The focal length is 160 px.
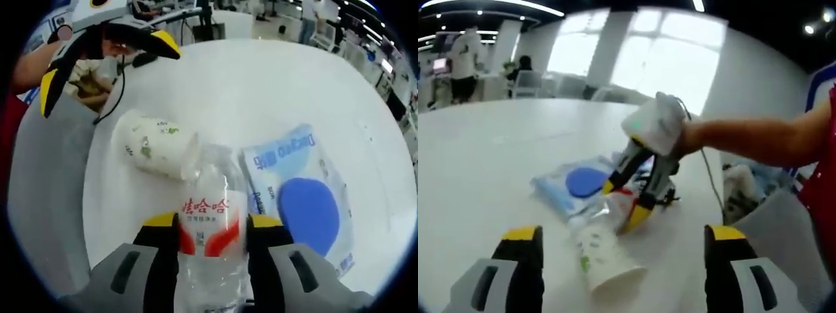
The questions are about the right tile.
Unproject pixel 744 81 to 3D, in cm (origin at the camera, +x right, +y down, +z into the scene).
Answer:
(176.1, -112.8, 173.1)

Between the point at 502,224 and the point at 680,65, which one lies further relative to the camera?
the point at 680,65

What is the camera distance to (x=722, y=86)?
1947 millimetres

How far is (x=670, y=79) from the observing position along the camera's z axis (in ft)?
7.675

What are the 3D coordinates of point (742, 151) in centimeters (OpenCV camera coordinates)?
(19.5, -0.9, 22.2)

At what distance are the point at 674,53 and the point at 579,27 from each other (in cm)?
258.4

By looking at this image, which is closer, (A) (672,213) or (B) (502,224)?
(B) (502,224)

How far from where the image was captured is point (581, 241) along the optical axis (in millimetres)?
174

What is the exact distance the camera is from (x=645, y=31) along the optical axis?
7.487 ft

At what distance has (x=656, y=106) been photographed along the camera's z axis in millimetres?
197

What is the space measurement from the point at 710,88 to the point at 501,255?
2.642m

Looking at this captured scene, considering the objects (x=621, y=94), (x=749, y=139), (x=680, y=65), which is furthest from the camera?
(x=621, y=94)

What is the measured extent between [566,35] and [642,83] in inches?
106.41

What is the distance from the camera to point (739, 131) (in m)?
0.211

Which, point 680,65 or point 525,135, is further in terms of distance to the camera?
point 680,65

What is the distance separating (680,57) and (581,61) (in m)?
2.175

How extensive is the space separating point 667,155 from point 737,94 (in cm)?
245.1

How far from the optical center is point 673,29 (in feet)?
6.703

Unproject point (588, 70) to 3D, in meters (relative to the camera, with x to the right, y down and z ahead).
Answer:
(-0.798, -1.856, 3.028)

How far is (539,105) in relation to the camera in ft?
2.661

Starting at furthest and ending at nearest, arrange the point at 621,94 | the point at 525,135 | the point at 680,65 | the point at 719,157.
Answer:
the point at 621,94 → the point at 680,65 → the point at 719,157 → the point at 525,135

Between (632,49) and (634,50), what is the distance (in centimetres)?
3.5

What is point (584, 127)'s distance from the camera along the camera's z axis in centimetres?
67.6
